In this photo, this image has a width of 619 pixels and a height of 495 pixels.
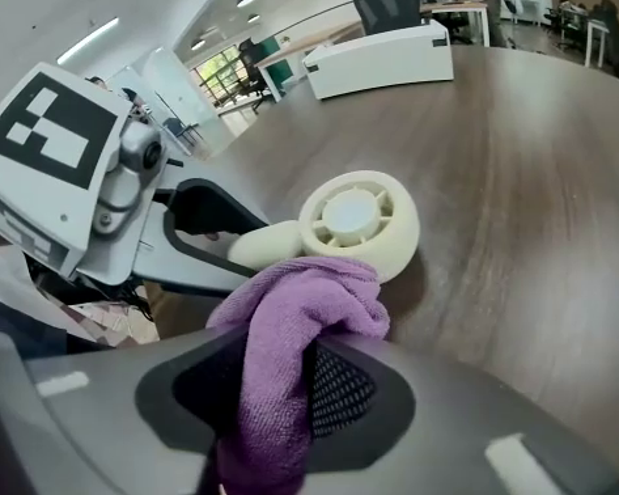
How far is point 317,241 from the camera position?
4.66 inches

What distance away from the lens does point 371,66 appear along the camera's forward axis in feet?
0.81

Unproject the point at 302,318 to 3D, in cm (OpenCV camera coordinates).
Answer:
(-0.2, 3.1, 8.5)

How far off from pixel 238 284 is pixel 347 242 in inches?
3.07

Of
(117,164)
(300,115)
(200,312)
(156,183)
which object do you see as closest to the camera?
(117,164)

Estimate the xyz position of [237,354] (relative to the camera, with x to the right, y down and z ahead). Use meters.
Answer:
(-0.030, 0.047, 0.077)

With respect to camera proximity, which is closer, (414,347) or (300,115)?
(414,347)

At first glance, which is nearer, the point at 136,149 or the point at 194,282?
the point at 136,149

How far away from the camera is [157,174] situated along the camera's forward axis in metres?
0.10

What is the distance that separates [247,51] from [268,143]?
3.61 m

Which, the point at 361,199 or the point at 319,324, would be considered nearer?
the point at 319,324

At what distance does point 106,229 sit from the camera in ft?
0.23

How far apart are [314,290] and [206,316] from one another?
0.438 ft

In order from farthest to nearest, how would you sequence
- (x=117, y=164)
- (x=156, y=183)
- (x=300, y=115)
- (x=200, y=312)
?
1. (x=300, y=115)
2. (x=200, y=312)
3. (x=156, y=183)
4. (x=117, y=164)

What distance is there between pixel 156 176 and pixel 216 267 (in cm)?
7.5

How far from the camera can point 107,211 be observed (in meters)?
0.07

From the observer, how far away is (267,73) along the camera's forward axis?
1744 millimetres

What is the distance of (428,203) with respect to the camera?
14.7 centimetres

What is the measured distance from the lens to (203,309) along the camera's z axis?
0.17 meters

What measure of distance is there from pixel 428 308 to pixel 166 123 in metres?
5.33

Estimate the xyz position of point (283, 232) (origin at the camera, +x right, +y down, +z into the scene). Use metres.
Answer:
(-0.019, -0.011, 0.140)

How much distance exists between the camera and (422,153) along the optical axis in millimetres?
174

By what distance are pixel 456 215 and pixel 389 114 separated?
0.18 metres
